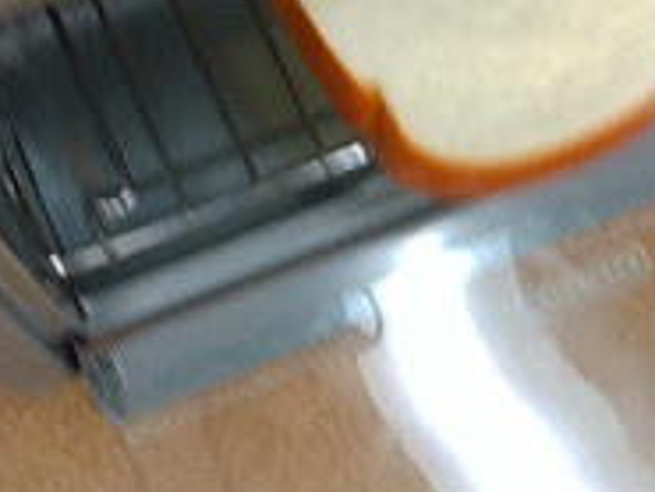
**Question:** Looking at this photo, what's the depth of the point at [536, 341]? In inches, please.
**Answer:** 15.5

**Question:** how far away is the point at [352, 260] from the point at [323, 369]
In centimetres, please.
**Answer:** 7.5

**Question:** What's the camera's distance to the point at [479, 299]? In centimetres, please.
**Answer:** 39.1

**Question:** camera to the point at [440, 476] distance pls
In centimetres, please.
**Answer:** 38.2

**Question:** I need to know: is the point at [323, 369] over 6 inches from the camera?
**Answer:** yes

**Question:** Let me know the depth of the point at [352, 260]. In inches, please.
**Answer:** 12.9

